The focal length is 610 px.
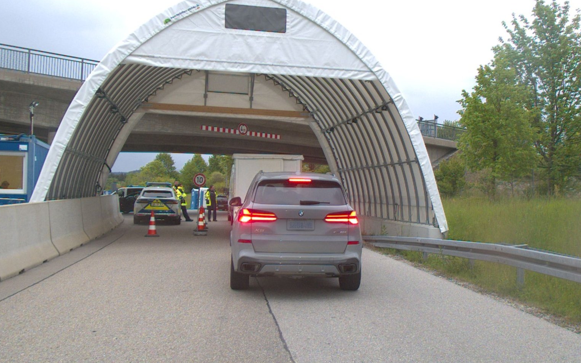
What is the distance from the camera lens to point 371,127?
20569 mm

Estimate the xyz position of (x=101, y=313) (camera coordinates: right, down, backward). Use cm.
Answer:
(-224, 150, -741)

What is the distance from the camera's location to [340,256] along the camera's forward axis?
8.50 metres

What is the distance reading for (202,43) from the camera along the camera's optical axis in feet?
52.1

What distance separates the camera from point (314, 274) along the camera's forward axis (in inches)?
343

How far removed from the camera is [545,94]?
108 ft

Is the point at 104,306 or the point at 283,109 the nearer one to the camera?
the point at 104,306

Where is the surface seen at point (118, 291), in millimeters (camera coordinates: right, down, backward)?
(-2558, 1553, -9268)

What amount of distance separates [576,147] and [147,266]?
28388 mm

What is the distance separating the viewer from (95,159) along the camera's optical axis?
21.5 m

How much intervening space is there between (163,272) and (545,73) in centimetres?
2866

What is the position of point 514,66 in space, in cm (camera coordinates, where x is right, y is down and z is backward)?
(1179, -578, -3172)

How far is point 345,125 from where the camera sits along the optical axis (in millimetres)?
23257

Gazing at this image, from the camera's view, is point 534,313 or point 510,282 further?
point 510,282

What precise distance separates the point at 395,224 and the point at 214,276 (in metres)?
10.1

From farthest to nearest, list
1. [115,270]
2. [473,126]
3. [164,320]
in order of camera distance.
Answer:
[473,126], [115,270], [164,320]

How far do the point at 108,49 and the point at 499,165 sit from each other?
54.6 ft

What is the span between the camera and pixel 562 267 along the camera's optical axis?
26.6ft

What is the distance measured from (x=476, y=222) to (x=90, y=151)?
12596 millimetres

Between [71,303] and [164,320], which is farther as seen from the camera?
[71,303]

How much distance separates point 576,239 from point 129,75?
44.1 feet

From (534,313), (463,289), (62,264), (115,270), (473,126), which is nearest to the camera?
(534,313)

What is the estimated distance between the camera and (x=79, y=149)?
18586 mm
